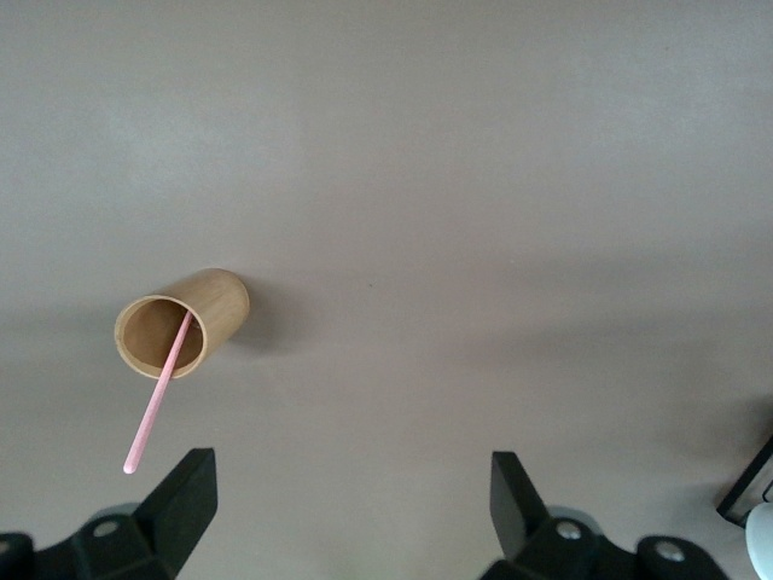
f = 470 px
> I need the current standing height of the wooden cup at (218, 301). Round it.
12 centimetres
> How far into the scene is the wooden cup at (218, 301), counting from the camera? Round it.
46 centimetres
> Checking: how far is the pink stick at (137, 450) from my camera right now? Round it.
36 centimetres
